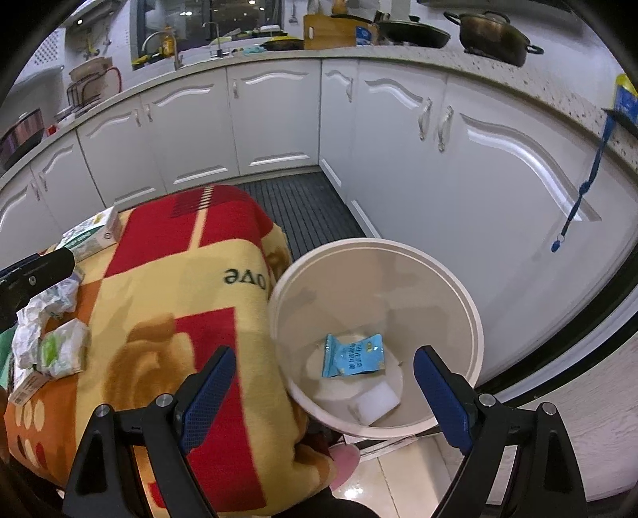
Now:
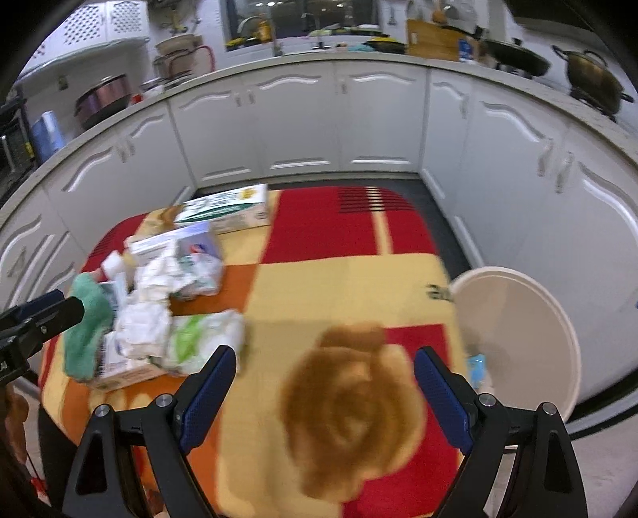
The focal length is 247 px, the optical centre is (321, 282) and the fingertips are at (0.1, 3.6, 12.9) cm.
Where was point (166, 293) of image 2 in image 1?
[38, 313]
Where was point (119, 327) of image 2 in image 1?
[14, 345]
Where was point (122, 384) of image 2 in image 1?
[28, 395]
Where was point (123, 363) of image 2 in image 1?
[22, 375]
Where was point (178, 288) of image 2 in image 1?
[43, 308]
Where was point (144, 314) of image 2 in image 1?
[26, 331]
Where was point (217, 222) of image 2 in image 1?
[79, 249]
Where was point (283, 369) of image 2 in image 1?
[106, 365]
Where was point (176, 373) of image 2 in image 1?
[50, 376]
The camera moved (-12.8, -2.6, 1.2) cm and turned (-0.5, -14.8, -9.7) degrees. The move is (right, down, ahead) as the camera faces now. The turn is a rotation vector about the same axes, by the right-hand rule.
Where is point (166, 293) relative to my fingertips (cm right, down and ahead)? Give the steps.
Same point in image 1: (38, 313)
Lens distortion: too large to triangulate
Estimated depth ≈ 18.2 cm
Right of the camera ≈ -13.4 cm
Down from the camera ≈ 0.9 cm
Offset = (right, down, depth) - fingertips = (-13.4, 0.9, 18.2) - (0.1, 3.6, 12.9) = (-13.5, -2.7, 5.3) cm
Is that point where the fingertips would close? no
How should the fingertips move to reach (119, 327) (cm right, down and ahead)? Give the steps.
Same point in image 1: (14, 345)
Lens distortion: too large to triangulate
Estimated depth ≈ 15.4 cm
Right of the camera ≈ -17.1 cm
Down from the camera ≈ 3.8 cm
Offset = (right, down, depth) - fingertips = (-17.1, 3.8, 15.4) - (0.1, 3.6, 12.9) = (-17.2, 0.2, 2.5) cm
Is that point where the fingertips would close? no
